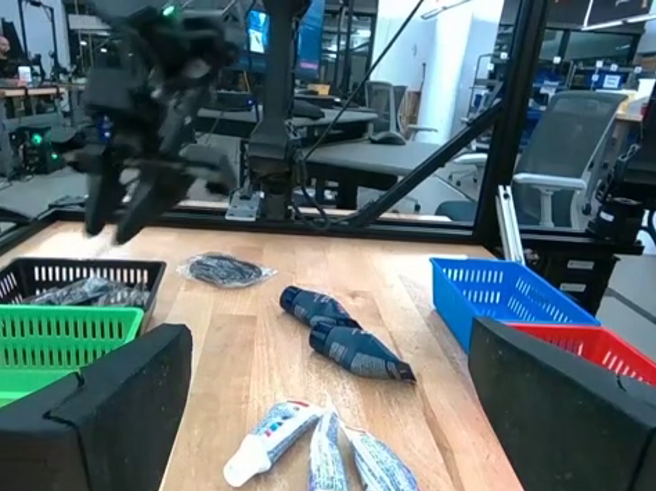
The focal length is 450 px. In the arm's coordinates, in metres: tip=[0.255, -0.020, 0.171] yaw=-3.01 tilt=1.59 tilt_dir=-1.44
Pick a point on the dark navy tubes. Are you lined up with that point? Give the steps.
Dark navy tubes: at (346, 339)
Spot straight below the gripper: below the image
Gap right in the image ≈ 0.049 m
Gap up in the image ≈ 0.258 m
Image right, in the arm's axes = (cos(yaw), sin(yaw)) = (cos(-3.01), sin(-3.01)) = (-0.991, -0.131)
Image up, in the arm's axes = (-sin(yaw), cos(yaw)) = (0.131, -0.991)
Move = gap right × image right + gap up × image up = 0.049 × (-0.991, -0.131) + 0.258 × (0.131, -0.991) = (-0.015, -0.262) m
Goal = tip + move = (0.255, -0.020) + (-0.015, -0.262) = (0.240, -0.282) m
Distance to move = √((-0.015)² + (-0.262)²) = 0.262 m
Lined up (within 0.02 m)? 0.262 ≥ 0.02, so no
